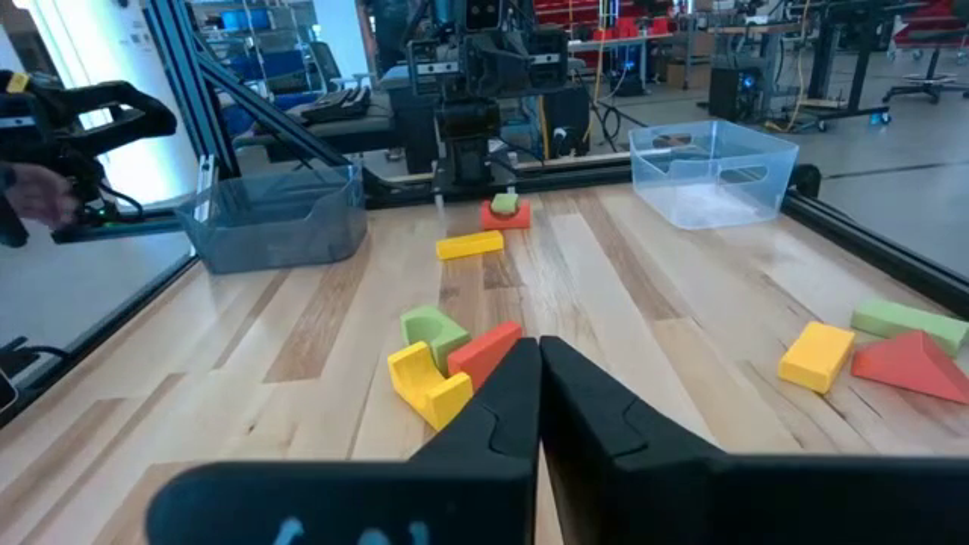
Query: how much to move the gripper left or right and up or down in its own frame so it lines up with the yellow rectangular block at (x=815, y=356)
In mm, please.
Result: Move 204 millimeters right and 106 millimeters down.
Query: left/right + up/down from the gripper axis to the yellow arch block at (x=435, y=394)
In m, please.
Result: Move 0.045 meters left and 0.119 meters down.
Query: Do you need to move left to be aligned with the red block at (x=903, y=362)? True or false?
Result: false
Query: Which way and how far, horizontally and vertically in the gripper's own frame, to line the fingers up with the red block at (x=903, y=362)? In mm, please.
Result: Shift 249 millimeters right and 102 millimeters down.
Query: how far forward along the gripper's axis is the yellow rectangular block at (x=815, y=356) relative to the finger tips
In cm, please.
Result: Something like 18.8 centimeters.
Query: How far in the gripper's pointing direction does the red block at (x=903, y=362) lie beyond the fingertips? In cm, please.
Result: 17.3 centimeters from the fingertips.
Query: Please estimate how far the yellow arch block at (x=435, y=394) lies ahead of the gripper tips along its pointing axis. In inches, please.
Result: Roughly 6.5 inches.
